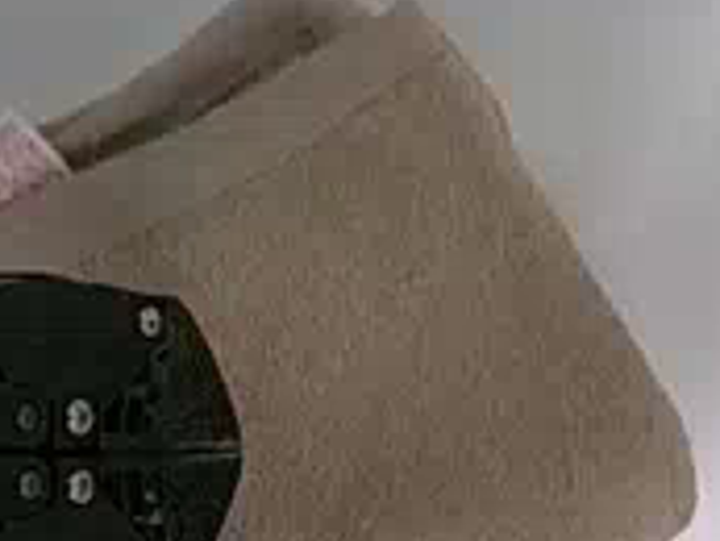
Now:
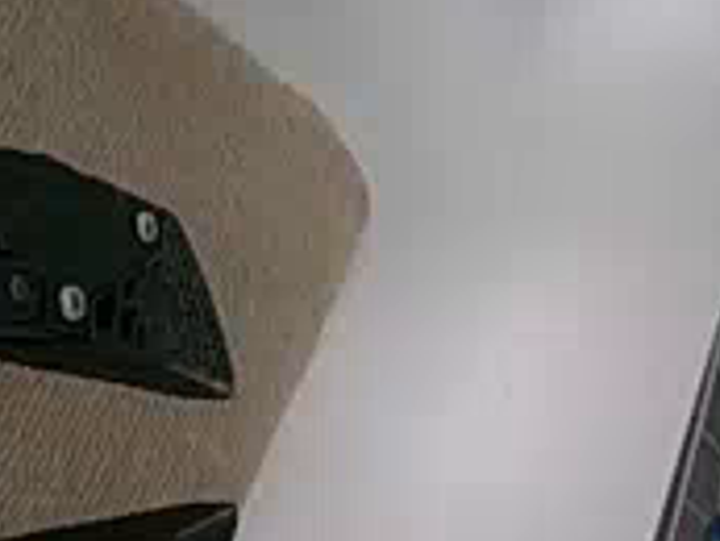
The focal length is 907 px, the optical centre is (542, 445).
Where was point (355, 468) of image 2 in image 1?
out of view
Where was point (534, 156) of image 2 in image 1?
out of view
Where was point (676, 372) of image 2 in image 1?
out of view
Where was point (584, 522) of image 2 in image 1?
out of view
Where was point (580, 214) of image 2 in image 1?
out of view
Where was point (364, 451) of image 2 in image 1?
out of view
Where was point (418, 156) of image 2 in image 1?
out of view
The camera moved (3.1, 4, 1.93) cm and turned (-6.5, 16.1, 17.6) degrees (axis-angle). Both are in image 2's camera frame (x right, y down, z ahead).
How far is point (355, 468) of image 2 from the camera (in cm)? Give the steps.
Match in image 1: out of view, so can't triangulate
Depth ≈ 34.2 cm
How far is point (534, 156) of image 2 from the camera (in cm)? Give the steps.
Match in image 1: out of view, so can't triangulate
Depth ≈ 42.9 cm
